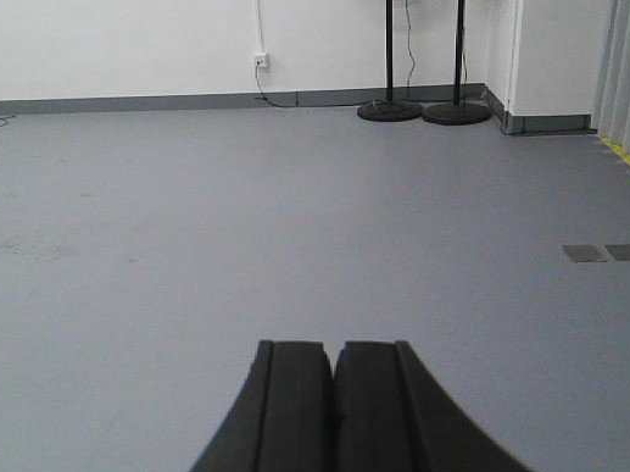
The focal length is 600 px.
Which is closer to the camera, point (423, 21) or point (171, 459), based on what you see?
point (171, 459)

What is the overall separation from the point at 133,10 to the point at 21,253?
191.5 cm

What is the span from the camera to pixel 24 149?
3.264 metres

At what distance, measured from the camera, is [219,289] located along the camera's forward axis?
1898 millimetres

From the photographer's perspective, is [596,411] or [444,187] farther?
[444,187]

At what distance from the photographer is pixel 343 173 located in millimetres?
2681

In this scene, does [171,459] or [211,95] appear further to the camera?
[211,95]

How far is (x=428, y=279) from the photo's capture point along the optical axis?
6.112 feet

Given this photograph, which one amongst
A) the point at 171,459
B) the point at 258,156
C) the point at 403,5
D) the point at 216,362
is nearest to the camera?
the point at 171,459

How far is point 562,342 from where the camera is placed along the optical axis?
61.23 inches

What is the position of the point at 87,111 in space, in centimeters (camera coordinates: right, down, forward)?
(-142.9, -78.3, 384.1)

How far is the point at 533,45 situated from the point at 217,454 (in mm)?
3006

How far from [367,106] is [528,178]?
1290mm

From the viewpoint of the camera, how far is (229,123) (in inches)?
135.94

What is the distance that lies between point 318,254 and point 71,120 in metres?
2.344

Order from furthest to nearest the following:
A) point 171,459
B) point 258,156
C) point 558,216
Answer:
point 258,156
point 558,216
point 171,459

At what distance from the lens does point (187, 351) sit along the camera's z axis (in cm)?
163.7

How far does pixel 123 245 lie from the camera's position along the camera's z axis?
2.205 meters

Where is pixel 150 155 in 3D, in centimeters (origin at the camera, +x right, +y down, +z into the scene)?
(-82.4, -40.5, 305.4)

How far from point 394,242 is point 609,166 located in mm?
1119

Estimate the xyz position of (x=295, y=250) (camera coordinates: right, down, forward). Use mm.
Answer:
(-67, 50, 2085)

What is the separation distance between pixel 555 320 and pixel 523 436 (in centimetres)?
44.5

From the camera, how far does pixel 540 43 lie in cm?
276.2
